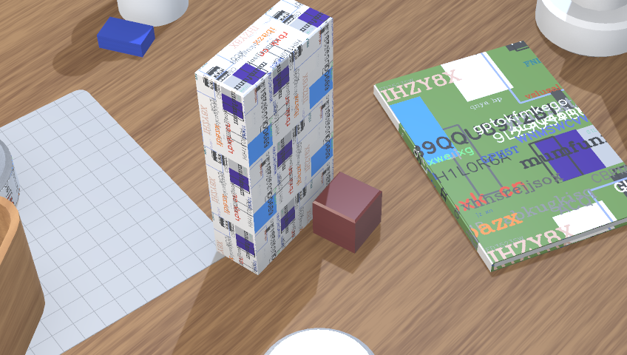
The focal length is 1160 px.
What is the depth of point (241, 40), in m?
0.706
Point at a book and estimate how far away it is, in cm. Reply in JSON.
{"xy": [509, 153], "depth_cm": 85.7}
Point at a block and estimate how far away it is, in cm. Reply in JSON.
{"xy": [126, 36], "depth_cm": 94.8}
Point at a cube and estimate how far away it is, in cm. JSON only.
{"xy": [347, 211], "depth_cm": 78.7}
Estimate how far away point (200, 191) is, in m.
0.849
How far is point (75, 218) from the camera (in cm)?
83.3
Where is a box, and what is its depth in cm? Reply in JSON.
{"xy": [268, 131], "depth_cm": 71.5}
